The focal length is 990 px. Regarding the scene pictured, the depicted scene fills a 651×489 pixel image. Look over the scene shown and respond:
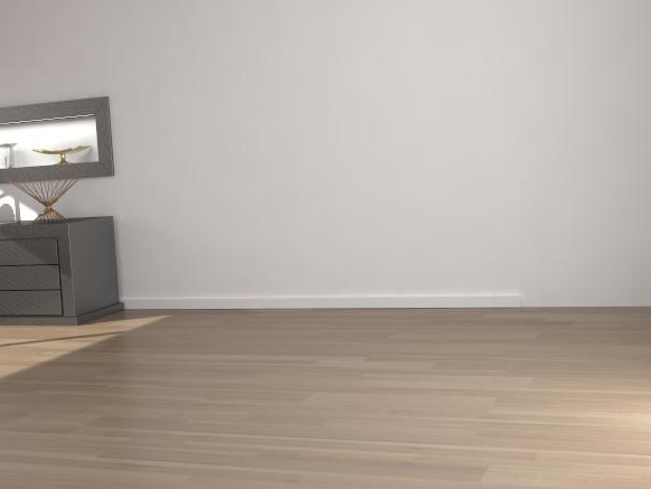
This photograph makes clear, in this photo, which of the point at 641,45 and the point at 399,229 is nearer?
the point at 641,45

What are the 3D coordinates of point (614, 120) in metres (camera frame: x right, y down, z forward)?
(1.50, -0.65, 5.23)

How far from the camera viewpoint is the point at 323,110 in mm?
5752

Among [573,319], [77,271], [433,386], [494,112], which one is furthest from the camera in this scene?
[77,271]

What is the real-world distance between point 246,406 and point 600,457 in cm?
132

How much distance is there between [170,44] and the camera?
19.8 feet

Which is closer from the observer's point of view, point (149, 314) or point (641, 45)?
point (641, 45)

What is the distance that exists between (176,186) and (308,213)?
35.0 inches

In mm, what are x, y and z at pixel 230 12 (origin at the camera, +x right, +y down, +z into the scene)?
(-568, -1394, 5876)

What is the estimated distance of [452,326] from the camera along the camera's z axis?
16.6ft

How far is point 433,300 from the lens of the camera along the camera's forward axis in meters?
5.64

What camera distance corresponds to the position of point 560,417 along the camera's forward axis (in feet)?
11.0

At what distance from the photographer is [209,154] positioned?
603 cm

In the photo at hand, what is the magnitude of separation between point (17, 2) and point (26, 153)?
41.5 inches

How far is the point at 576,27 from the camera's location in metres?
5.23

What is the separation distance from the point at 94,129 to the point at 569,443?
440 cm

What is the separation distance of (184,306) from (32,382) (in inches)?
74.6

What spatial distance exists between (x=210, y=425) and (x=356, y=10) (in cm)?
296

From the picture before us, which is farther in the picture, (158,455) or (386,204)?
(386,204)

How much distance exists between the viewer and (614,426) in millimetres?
3209

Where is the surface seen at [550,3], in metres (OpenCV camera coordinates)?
(1.19, -1.27, 5.26)

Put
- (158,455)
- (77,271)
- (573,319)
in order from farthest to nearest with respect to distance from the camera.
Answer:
(77,271), (573,319), (158,455)

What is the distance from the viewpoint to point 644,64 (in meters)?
5.15
